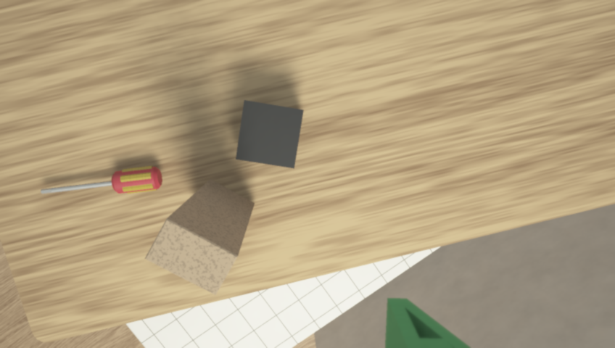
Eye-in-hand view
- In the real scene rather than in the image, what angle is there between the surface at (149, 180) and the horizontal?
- About 8 degrees.
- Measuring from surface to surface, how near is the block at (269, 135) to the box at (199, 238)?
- About 4 cm.
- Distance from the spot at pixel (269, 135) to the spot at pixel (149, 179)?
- About 12 cm.
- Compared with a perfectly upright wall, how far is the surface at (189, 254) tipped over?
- About 90 degrees.
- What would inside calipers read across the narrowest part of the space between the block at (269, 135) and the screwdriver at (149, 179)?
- About 8 cm.
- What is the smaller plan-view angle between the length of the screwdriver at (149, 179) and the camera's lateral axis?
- About 7 degrees.
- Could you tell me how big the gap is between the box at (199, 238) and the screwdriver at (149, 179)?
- About 4 cm.
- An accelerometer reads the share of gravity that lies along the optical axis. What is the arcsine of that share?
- About 82 degrees.
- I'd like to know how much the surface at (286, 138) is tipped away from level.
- About 0 degrees.
